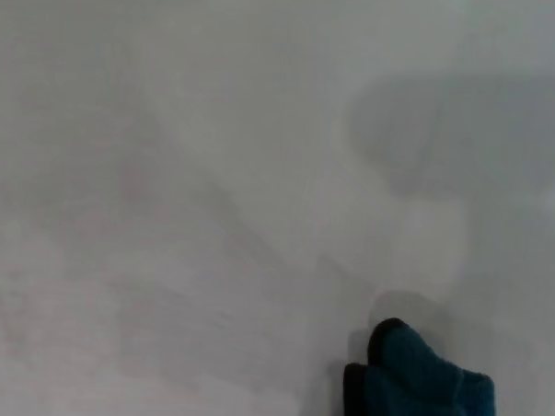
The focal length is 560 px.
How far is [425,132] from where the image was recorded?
25.3 centimetres

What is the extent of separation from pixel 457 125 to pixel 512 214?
0.047m

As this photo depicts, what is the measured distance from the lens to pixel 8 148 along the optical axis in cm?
23.5

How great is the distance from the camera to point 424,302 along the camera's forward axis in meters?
0.240

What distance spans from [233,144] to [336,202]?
0.170ft

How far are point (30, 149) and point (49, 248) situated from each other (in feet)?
0.140

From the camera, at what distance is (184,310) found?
0.230m

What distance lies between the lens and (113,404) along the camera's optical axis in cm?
22.2

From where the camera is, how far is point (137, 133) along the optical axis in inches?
9.50

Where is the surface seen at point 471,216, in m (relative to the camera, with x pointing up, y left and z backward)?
(-0.004, -0.086, -0.248)

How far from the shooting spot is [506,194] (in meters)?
0.251

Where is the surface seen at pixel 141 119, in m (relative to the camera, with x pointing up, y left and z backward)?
(0.039, 0.059, -0.243)

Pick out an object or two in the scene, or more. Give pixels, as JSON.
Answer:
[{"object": "blue rag", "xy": [419, 383]}]

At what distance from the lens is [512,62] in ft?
0.861

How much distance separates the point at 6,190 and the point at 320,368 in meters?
0.149
